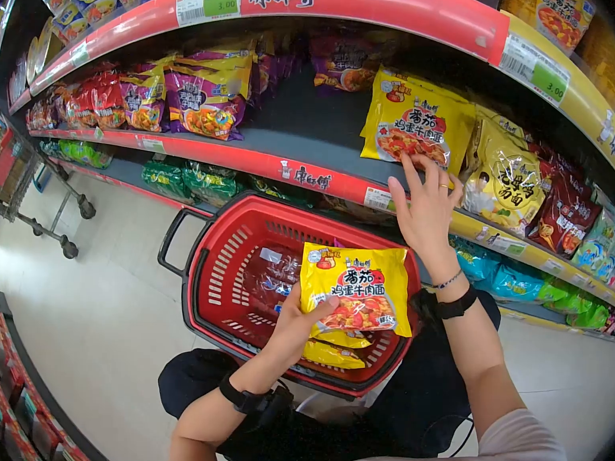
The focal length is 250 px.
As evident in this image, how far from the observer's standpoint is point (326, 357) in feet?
1.470

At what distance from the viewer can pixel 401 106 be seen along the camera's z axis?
0.321m

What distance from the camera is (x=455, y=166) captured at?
1.120ft

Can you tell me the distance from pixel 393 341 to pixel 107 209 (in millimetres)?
1068

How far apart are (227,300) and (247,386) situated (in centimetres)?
34.4

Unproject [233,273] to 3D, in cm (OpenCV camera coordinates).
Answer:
(-19.4, 11.3, 62.2)

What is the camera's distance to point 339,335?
0.468 metres

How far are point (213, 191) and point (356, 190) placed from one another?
0.381 meters

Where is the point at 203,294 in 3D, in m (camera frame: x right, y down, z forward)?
(-0.227, 0.140, 0.490)

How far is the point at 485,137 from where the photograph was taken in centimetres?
27.3

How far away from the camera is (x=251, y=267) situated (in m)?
0.645

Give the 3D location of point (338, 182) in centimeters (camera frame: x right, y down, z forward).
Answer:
(4.9, -7.6, 38.5)

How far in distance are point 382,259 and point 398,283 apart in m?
0.046

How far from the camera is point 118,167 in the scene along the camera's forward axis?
798 mm

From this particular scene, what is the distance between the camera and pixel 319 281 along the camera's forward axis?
1.172ft

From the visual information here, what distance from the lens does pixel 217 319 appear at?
0.488 m

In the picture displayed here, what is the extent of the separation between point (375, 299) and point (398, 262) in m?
0.087

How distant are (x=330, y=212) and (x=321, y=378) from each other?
0.369 metres
